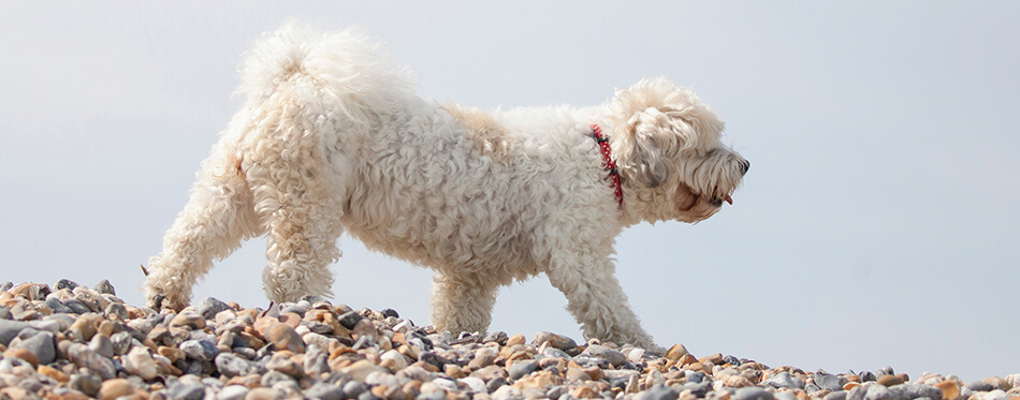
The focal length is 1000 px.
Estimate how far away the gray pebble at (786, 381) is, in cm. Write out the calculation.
Opposite edges: (764, 381), (804, 383)
Real size ≈ 26.2 cm
Size in pixels = √((804 − 764)² + (383 − 381)²) = 40 px
Depth = focal length × real size ÷ size in pixels = 1000 × 26.2 ÷ 40 = 655.0 cm
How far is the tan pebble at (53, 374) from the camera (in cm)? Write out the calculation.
Opposite edges: (38, 367), (68, 380)
Real size ≈ 15.0 cm
Size in pixels = √((68 − 38)² + (380 − 367)²) = 33 px
Depth = focal length × real size ÷ size in pixels = 1000 × 15.0 ÷ 33 = 454.5 cm
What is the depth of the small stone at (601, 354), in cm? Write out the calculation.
Opposite edges: (583, 349), (628, 363)
Real size ≈ 30.4 cm
Size in pixels = √((628 − 583)² + (363 − 349)²) = 47 px
Depth = focal length × real size ÷ size in pixels = 1000 × 30.4 ÷ 47 = 646.8 cm
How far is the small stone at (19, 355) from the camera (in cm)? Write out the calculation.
Opposite edges: (5, 351), (38, 365)
Real size ≈ 16.9 cm
Size in pixels = √((38 − 5)² + (365 − 351)²) = 36 px
Depth = focal length × real size ÷ size in pixels = 1000 × 16.9 ÷ 36 = 469.4 cm
